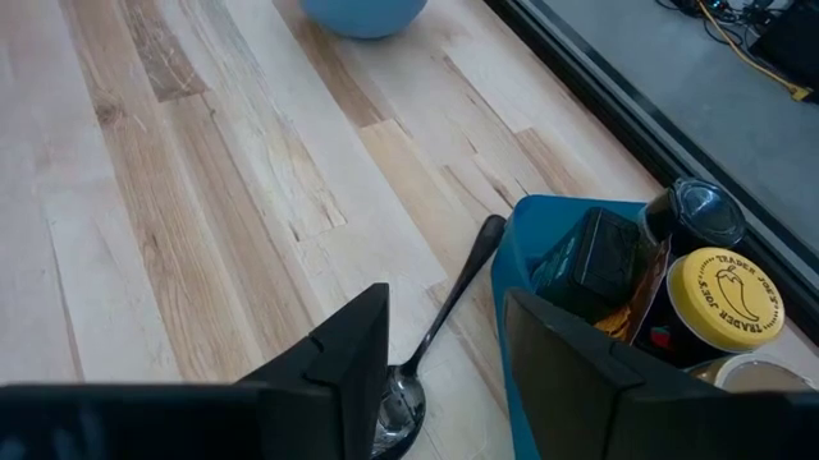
sideways and up-down fingertip shift to the black spoon at x=402, y=409: 1.4 cm left and 11.5 cm down
axial distance tip to the black spoon at x=402, y=409: 8.3 cm
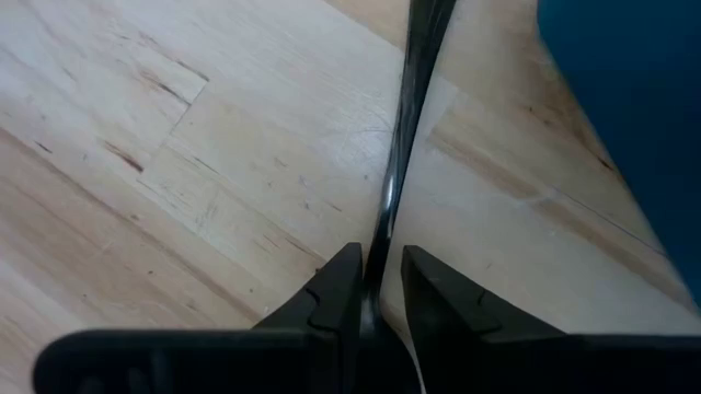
sideways and up-down fingertip shift to the thin metal spoon at x=386, y=370: 0.0 cm right and 3.1 cm down
axial distance tip to the thin dark handle at x=427, y=20: 3.5 cm
